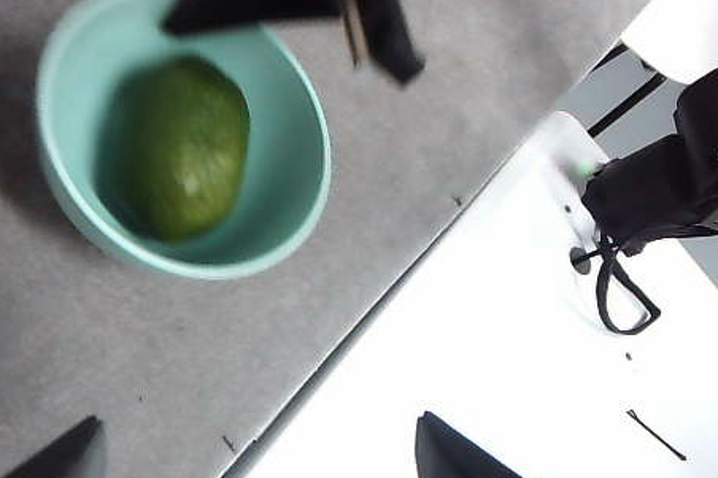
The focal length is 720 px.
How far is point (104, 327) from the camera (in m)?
0.31
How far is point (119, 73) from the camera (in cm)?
30.4
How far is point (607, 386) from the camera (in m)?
0.46
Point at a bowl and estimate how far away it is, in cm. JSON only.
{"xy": [281, 223], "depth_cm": 31.9}
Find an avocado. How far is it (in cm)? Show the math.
Pixel: (183, 145)
Edges: (186, 59), (186, 237)
Size in pixels = 237 - 59 = 178 px
Actual size ~ 7.6 cm
Depth = focal length * actual size / size in pixels = 720 * 7.6 / 178 = 30.7 cm
